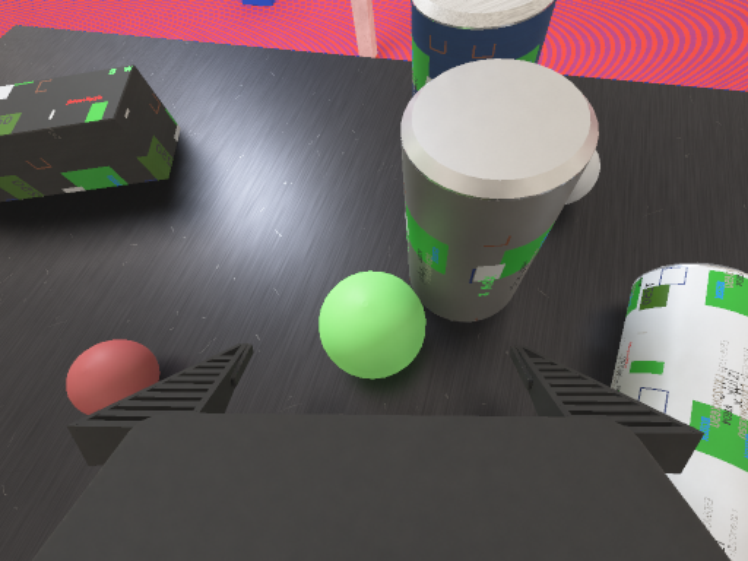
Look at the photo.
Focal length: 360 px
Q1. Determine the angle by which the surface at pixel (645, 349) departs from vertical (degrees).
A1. 29

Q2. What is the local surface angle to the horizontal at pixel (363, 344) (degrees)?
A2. 39

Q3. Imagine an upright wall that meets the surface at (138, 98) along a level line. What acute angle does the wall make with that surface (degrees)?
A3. 0

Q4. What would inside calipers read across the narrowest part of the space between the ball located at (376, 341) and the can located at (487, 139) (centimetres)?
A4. 0.6

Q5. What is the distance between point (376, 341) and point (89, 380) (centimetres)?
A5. 14.9

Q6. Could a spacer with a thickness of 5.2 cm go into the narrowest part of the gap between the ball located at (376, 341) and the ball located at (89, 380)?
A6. yes

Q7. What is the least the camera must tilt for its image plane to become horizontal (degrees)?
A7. 27

